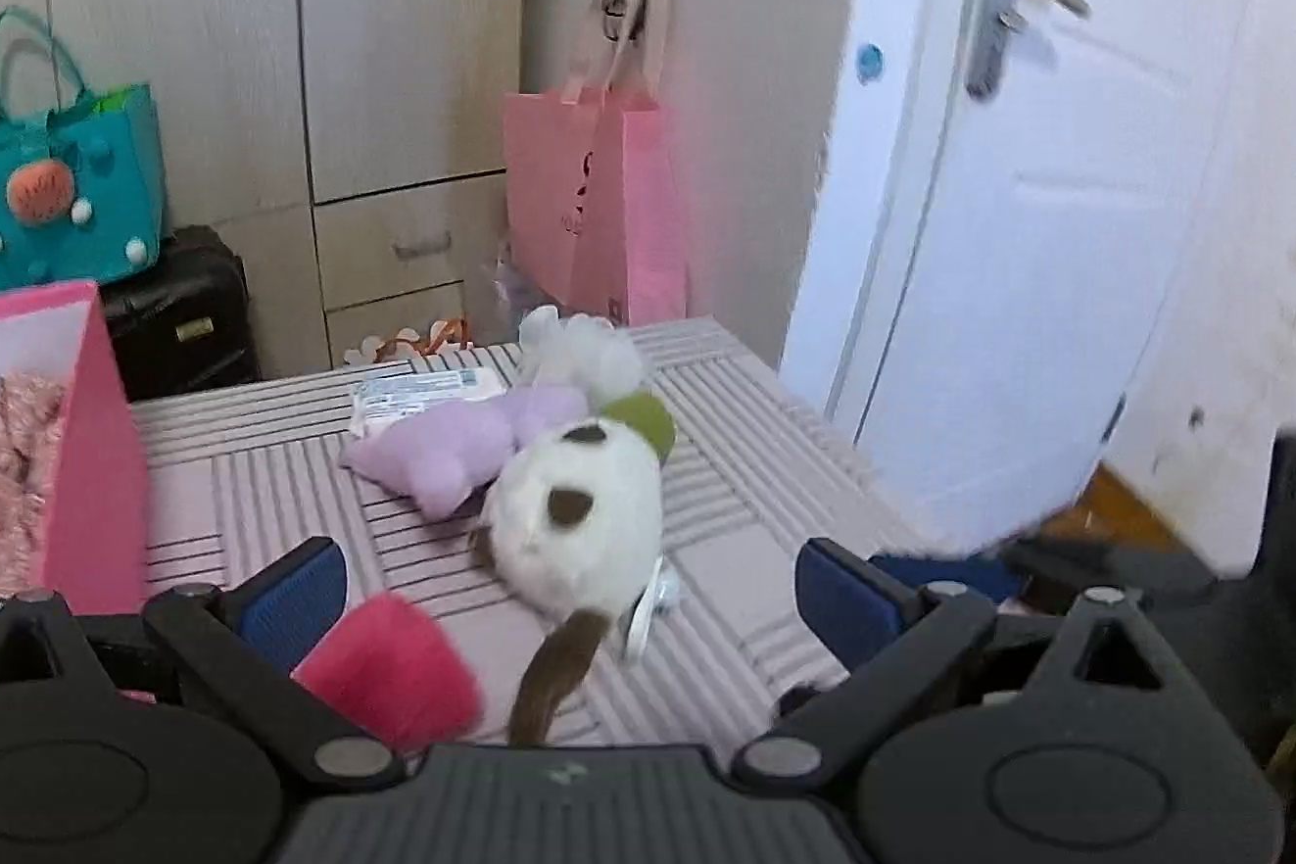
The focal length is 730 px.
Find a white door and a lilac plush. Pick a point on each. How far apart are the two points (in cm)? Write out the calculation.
White door: pixel (1016, 212), depth ≈ 71.9 cm
Lilac plush: pixel (457, 452), depth ≈ 30.1 cm
Offset in the image plane ≈ 61.6 cm
Depth offset = 71.9 - 30.1 = 41.8 cm
Distance = √(offset in the image plane² + depth offset²) = √(61.6² + 41.8²) = 74.4 cm
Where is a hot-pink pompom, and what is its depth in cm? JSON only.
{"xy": [399, 677], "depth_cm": 22.7}
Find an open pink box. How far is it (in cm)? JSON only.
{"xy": [95, 447], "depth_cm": 24.3}
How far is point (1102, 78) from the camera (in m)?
0.661
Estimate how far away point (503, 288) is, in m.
1.162
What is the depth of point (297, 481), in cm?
35.2
